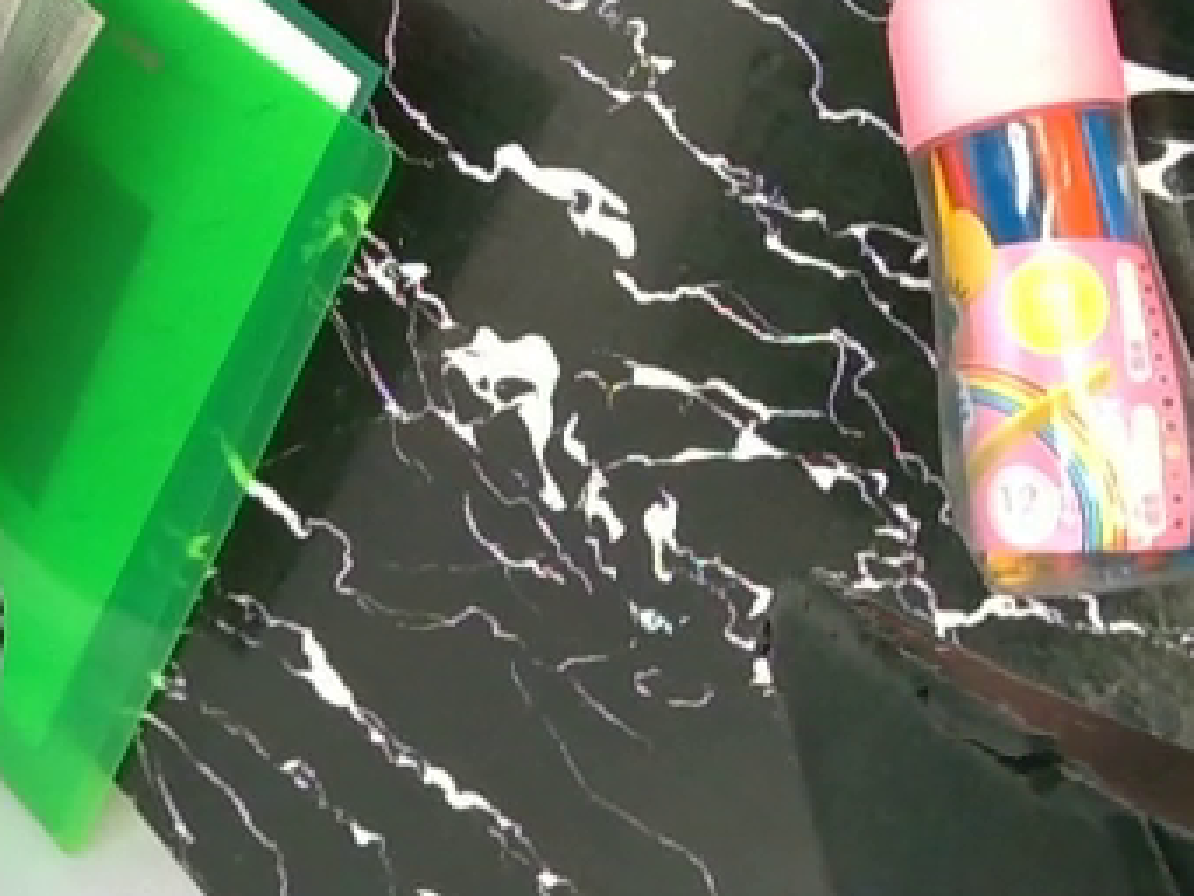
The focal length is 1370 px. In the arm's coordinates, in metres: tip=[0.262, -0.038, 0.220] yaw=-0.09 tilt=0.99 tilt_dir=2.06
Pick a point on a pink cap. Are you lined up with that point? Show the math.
Pink cap: at (1013, 40)
Where the gripper would land if lowered vertically: (933, 468)
Gap right in the image ≈ 0.014 m
Gap up in the image ≈ 0.087 m
Image right, in the arm's axes = (cos(yaw), sin(yaw)) = (cos(-0.09), sin(-0.09)) = (0.996, -0.090)
Image up, in the arm's axes = (-sin(yaw), cos(yaw)) = (0.090, 0.996)
Move = gap right · image right + gap up · image up = 0.014 · (0.996, -0.090) + 0.087 · (0.090, 0.996) = (0.022, 0.085) m
Goal = tip + move = (0.262, -0.038) + (0.022, 0.085) = (0.284, 0.047) m
Distance to move = √(0.022² + 0.085²) = 0.088 m
Lined up (within 0.02 m)? 0.088 ≥ 0.02, so no
